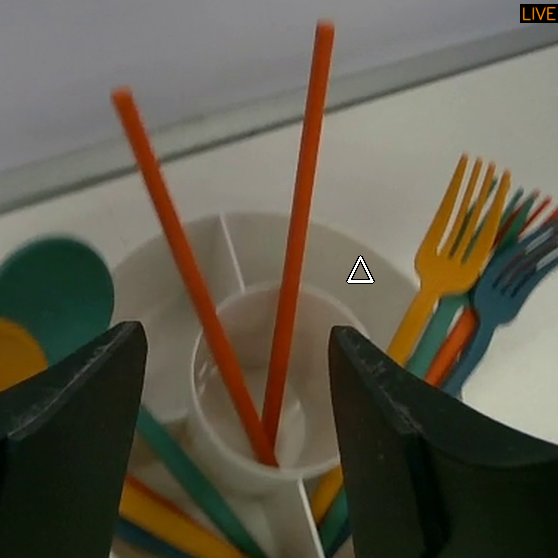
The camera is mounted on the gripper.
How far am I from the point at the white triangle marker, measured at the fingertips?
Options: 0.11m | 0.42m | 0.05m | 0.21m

0.11m

